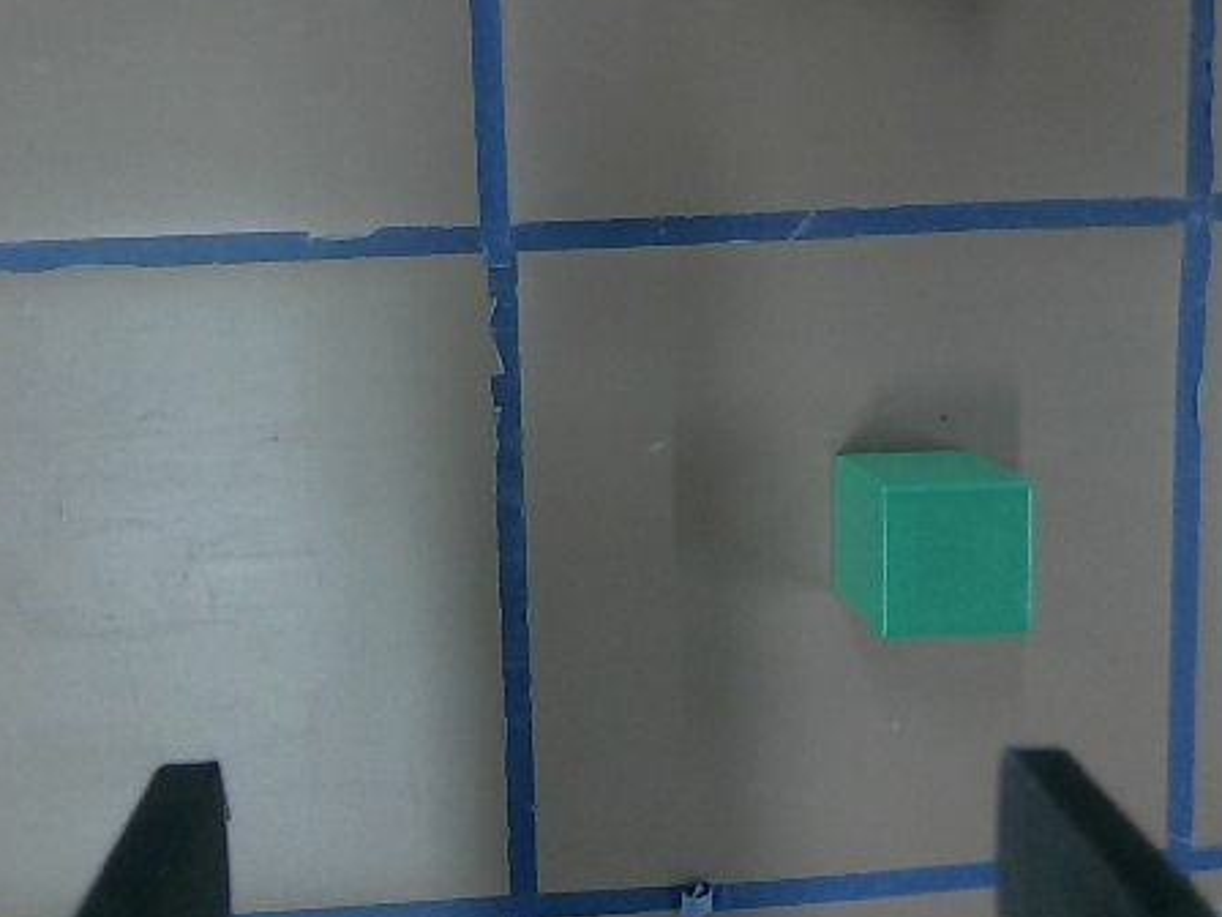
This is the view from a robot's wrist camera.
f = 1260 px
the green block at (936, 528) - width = 6 centimeters
